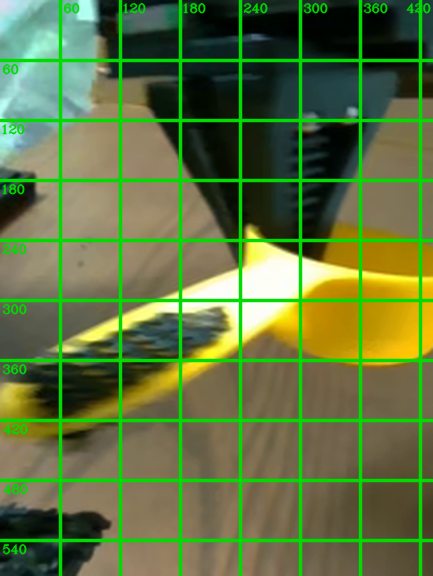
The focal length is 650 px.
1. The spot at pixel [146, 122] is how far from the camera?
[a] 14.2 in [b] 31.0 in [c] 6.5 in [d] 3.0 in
[b] 31.0 in
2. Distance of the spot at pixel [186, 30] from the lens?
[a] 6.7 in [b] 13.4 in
[a] 6.7 in
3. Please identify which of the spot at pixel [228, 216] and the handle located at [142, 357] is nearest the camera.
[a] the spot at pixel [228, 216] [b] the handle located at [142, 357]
[b] the handle located at [142, 357]
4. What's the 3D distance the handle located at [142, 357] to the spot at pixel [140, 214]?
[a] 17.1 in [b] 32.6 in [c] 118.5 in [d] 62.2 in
[a] 17.1 in
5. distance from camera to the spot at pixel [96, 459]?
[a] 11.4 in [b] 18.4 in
[a] 11.4 in
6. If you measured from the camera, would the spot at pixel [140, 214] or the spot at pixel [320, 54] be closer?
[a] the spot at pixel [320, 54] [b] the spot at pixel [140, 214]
[a] the spot at pixel [320, 54]
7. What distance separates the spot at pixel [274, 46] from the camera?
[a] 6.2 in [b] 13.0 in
[a] 6.2 in
